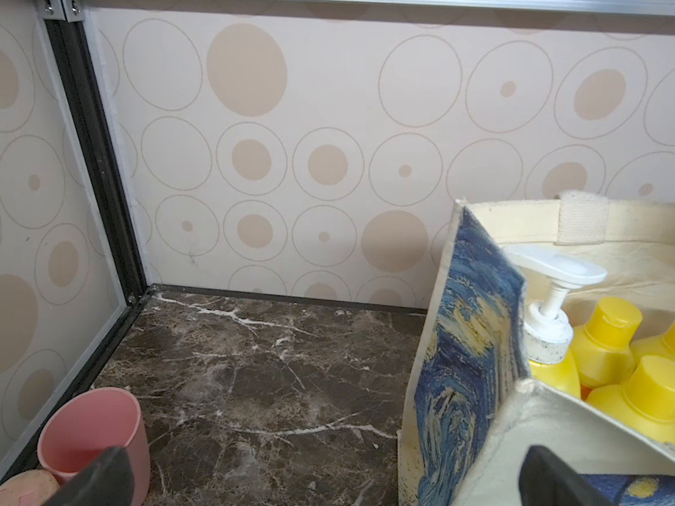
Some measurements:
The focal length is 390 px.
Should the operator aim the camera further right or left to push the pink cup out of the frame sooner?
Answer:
right
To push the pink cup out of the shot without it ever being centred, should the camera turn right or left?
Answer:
right
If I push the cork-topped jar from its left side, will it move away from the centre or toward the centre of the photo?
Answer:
toward the centre
